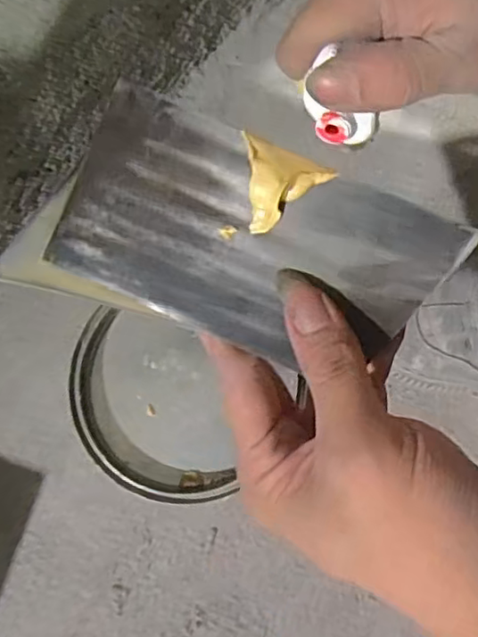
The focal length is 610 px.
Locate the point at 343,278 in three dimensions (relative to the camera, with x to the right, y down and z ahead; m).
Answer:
(0.039, -0.015, 0.222)

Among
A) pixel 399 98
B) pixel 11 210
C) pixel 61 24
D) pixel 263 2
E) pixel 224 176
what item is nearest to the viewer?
pixel 399 98

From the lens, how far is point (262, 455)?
22.2 cm

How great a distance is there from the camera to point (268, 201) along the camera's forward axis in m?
0.220

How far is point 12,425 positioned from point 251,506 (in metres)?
0.340

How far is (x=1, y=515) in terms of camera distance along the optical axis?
503mm

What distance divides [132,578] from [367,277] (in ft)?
1.186

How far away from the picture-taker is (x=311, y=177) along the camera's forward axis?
21.8cm

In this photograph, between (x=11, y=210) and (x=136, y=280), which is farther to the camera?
(x=11, y=210)

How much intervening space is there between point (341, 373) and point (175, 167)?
99 millimetres

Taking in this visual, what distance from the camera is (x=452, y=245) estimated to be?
21.5cm

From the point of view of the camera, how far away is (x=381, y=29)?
0.207 metres

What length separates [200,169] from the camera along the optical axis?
0.747 feet

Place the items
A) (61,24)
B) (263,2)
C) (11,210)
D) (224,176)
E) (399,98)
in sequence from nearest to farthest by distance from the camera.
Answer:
1. (399,98)
2. (224,176)
3. (61,24)
4. (11,210)
5. (263,2)

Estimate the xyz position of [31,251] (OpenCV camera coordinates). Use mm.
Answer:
(-77, -26, 238)

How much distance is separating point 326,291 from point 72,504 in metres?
0.352

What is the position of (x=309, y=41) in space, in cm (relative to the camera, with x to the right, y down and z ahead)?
(2.6, -10.2, 21.5)

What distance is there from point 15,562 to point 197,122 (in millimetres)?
400

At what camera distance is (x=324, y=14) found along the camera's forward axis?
21.0 centimetres

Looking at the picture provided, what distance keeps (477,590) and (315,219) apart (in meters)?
0.132

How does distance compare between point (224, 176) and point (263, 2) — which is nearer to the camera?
point (224, 176)

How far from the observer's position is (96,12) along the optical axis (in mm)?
381

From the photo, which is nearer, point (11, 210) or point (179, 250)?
point (179, 250)
